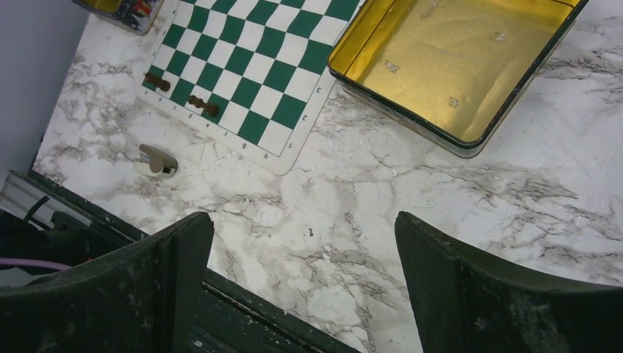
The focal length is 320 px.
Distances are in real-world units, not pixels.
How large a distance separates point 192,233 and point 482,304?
101mm

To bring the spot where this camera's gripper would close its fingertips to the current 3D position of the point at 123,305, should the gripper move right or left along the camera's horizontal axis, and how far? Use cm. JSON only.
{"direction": "left", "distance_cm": 4.4}

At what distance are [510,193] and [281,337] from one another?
0.278m

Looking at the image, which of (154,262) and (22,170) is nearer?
(154,262)

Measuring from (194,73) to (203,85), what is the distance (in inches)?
1.18

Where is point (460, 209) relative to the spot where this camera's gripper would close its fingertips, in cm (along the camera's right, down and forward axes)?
(14.6, 1.0, 15.5)

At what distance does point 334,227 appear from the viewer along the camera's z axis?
0.350 metres

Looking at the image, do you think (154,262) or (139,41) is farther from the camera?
(139,41)

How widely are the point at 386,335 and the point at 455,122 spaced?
221mm

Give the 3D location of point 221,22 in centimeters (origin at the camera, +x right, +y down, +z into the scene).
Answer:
(-13.5, -22.9, 46.5)

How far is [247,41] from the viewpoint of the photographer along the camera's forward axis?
440 mm

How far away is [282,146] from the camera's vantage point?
0.391m

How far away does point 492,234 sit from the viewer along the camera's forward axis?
0.290 meters

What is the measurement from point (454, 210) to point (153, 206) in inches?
15.77

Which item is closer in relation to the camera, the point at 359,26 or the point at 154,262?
the point at 154,262

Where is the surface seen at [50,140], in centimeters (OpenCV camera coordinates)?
(-49.7, -7.1, 59.5)

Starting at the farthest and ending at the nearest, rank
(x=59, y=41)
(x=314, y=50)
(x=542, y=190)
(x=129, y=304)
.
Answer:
(x=59, y=41), (x=314, y=50), (x=542, y=190), (x=129, y=304)

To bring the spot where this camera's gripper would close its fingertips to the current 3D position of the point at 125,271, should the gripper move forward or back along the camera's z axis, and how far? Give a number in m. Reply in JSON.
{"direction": "back", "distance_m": 0.066}

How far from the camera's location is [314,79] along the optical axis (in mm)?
388

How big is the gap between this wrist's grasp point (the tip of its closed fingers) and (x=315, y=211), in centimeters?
21.3

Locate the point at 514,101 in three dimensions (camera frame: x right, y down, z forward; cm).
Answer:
(17.9, -6.8, 28.0)

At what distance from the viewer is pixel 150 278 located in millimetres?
94

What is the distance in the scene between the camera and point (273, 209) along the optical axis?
0.383 meters

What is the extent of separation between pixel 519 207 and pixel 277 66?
315 mm

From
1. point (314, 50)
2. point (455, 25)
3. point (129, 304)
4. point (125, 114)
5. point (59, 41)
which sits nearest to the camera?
point (129, 304)

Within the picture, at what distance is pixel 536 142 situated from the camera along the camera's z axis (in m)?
0.288

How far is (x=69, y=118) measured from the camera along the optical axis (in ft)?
1.906
